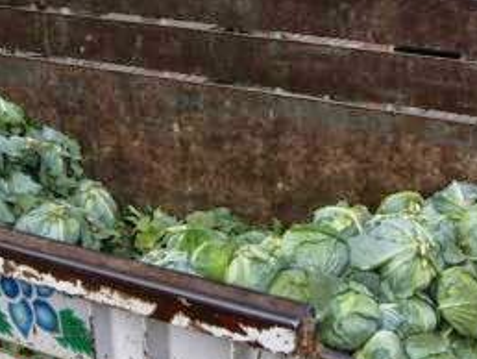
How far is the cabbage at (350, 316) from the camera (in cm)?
286.9
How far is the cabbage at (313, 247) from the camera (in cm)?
323.8
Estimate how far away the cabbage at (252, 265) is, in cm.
319.1
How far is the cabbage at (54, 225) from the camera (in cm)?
394.3
